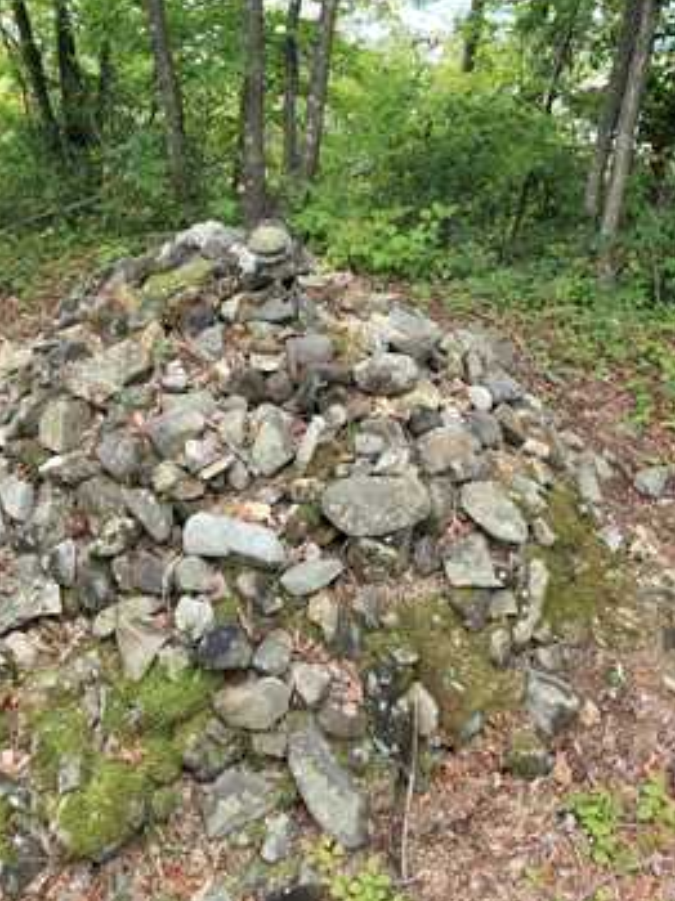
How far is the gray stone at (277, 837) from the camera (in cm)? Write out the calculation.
Opposite edges: (282, 811), (272, 863)
Real size ≈ 21.7 cm
Apparent size = √((282 − 272)² + (863 − 811)²) = 53 px
Focal length ≈ 730 px
Depth = focal length × real size / apparent size = 730 × 21.7 / 53 = 298.9 cm
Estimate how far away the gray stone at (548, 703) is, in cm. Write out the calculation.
Opposite edges: (551, 674), (551, 737)
Real size ≈ 28.5 cm
Apparent size = 737 − 674 = 63 px
Depth = focal length × real size / apparent size = 730 × 28.5 / 63 = 330.2 cm
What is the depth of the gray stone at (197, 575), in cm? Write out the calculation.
Opposite edges: (171, 577), (222, 577)
Real size ≈ 24.7 cm
Apparent size = 222 − 171 = 51 px
Depth = focal length × real size / apparent size = 730 × 24.7 / 51 = 353.5 cm
